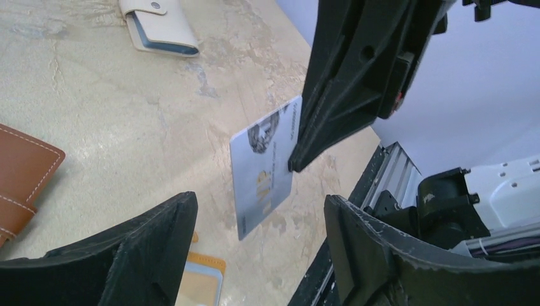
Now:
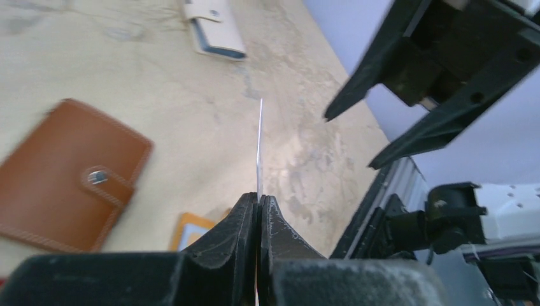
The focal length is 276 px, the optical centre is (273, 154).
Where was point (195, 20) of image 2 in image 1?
[132, 13]
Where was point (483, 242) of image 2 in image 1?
[487, 234]
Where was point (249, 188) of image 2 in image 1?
[203, 195]
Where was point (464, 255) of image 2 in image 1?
[471, 251]
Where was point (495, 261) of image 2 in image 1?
[505, 254]
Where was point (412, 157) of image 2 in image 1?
[404, 149]
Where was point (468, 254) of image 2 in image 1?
[475, 250]
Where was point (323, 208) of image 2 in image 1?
[299, 213]
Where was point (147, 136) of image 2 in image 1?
[62, 144]
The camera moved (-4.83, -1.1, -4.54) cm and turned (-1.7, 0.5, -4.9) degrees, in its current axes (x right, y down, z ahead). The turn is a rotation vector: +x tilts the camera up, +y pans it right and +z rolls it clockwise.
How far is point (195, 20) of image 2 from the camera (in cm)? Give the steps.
In image 1: (132, 13)
Lens distortion: small
Without the rotation = (132, 13) rotated by (1.7, -0.5, 4.9) degrees = (140, -10)
Parallax in x = 140 - 195 = -55 px
Pixels from centre = 140 - 273 = -133 px
Depth = (focal length * move right - pixels from centre * move ahead) / parallax = (276 * (-4.83) - (-133) * (-4.54)) / (-55) = (-1333.08 - 603.82) / (-55) = -1936.9 / (-55) = 35.2 cm
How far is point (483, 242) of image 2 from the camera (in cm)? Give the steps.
In image 1: (487, 234)
Lens distortion: small
Without the rotation = (487, 234) rotated by (1.7, -0.5, 4.9) degrees = (474, 242)
Parallax in x = 474 - 483 = -9 px, too small to triangulate
Estimated depth ~ 37.2 cm
